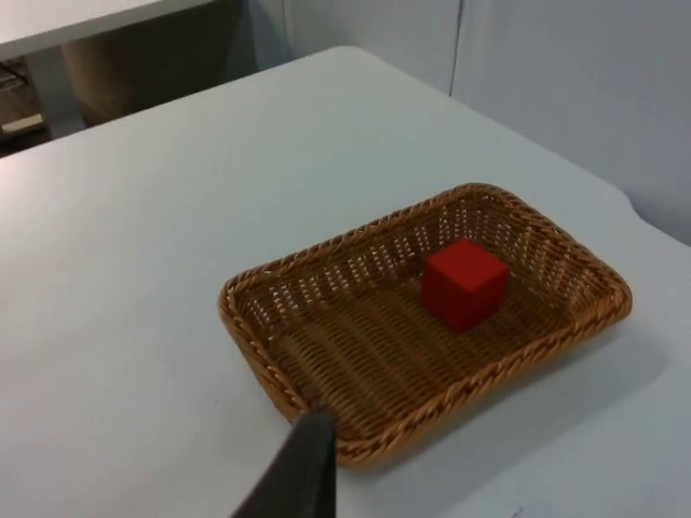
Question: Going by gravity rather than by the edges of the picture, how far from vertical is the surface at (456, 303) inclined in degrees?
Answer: 0 deg

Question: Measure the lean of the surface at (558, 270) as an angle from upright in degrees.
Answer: 17 deg

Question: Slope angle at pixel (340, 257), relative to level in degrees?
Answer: 76 deg

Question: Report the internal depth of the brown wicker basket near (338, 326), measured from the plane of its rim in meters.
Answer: 0.051 meters

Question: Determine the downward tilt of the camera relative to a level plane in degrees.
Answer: 42 deg

